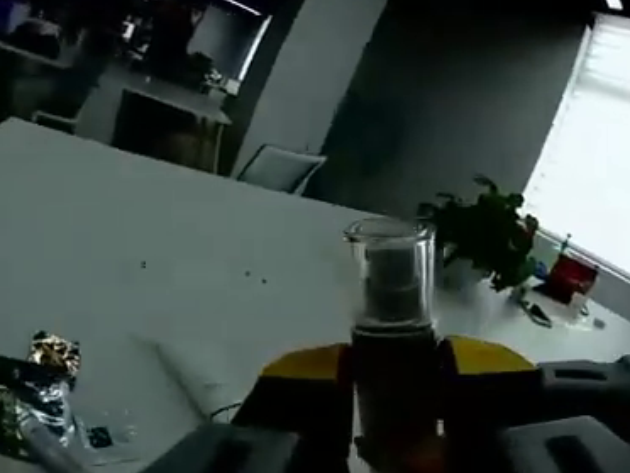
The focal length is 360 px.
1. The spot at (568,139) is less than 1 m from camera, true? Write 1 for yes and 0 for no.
0
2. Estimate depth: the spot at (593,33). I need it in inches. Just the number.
69.7
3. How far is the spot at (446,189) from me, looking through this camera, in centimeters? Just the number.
277.9
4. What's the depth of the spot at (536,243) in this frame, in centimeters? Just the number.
211.8
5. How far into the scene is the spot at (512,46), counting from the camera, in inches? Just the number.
91.8
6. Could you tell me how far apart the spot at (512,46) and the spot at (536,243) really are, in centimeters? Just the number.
167.3
